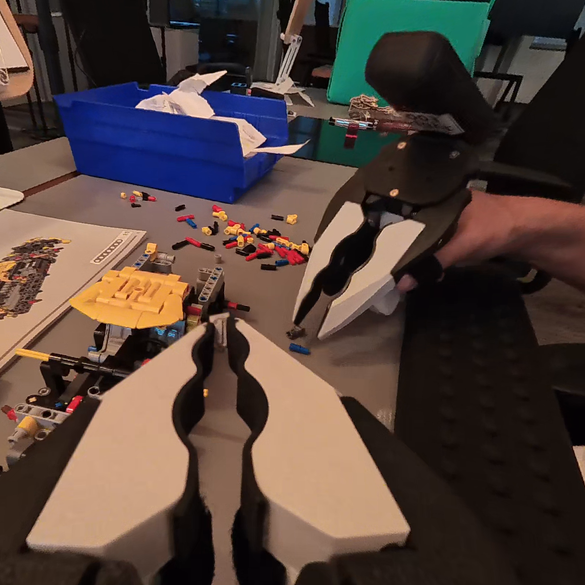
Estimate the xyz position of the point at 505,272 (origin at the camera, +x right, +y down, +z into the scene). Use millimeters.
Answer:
(204, -10, 443)

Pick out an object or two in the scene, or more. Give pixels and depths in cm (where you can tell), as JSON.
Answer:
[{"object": "blue bin", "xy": [164, 151], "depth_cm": 55.3}, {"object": "half-built lego car", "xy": [128, 328]}, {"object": "blue pin", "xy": [299, 348]}, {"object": "small grey pin", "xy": [221, 331]}]

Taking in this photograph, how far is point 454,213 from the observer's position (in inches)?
11.50

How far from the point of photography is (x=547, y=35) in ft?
18.927

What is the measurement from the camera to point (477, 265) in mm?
453

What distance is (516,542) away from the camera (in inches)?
7.33

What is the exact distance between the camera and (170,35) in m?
4.835

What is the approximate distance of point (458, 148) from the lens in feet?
1.021

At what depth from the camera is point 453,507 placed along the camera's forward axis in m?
0.070

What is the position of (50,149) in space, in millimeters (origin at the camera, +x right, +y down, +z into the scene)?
(-446, -253, 703)

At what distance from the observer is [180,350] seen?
108mm
